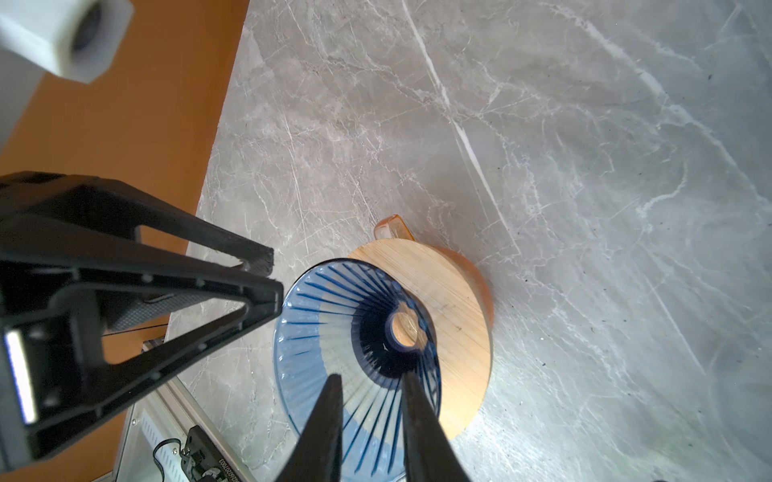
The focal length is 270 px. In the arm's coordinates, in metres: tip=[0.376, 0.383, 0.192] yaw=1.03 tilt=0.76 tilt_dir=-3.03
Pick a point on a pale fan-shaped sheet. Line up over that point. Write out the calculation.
Pale fan-shaped sheet: at (355, 366)
Spot straight below the gripper: (437, 338)
Gap right in the image: about -0.048 m
Gap up in the image: about -0.019 m
Image right, in the arm's axes = (cos(yaw), sin(yaw)) = (cos(1.03), sin(1.03)) = (0.515, 0.857)
Image up, in the arm's axes = (-sin(yaw), cos(yaw)) = (-0.857, 0.515)
Move = gap right * image right + gap up * image up = -0.048 * (0.515, 0.857) + (-0.019) * (-0.857, 0.515) = (-0.008, -0.051) m
Target = tip + move = (0.376, 0.383) + (-0.008, -0.051) = (0.368, 0.332) m
Distance to move = sqrt((-0.008)^2 + (-0.051)^2) = 0.052 m
Lined up before moving (within 0.02 m)? 0.052 >= 0.02, so no
